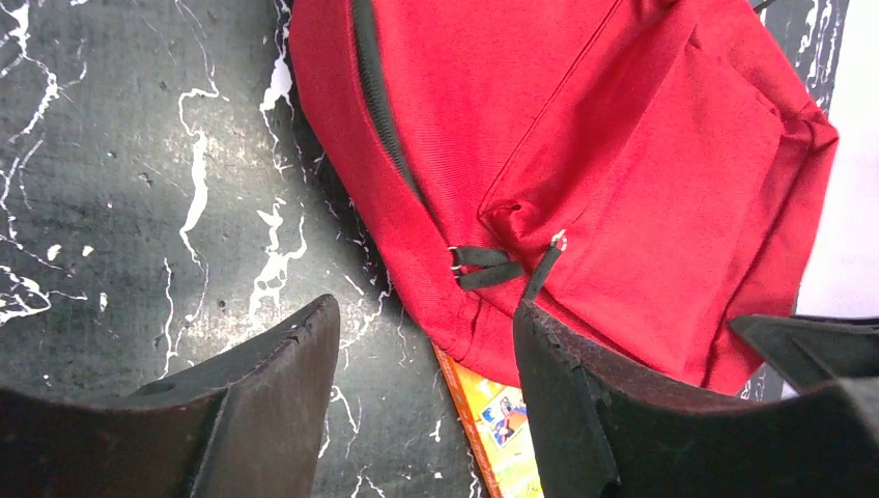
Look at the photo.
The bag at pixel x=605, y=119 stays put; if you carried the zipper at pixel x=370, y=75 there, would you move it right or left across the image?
right

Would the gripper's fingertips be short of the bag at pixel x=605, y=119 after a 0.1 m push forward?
Yes.

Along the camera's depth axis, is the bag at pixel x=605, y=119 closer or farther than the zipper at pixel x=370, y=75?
farther

